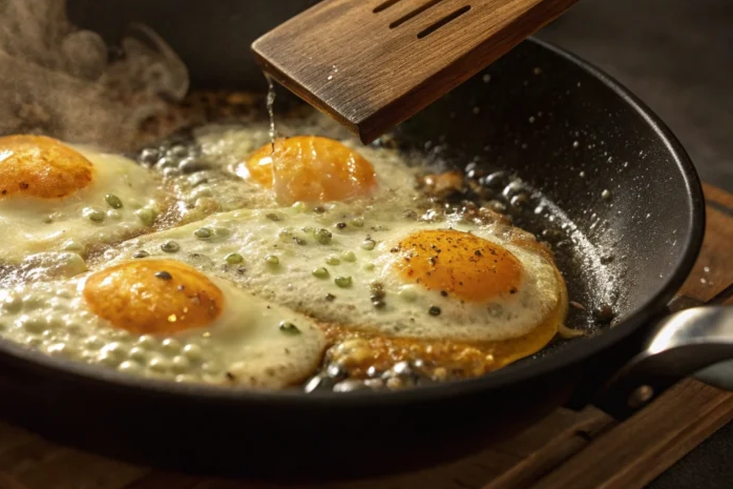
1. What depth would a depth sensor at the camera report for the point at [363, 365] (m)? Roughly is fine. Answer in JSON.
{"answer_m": 0.51}
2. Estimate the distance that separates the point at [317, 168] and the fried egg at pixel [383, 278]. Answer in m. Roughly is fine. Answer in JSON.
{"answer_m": 0.06}
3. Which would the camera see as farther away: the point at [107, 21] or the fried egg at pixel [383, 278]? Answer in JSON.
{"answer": "point at [107, 21]"}
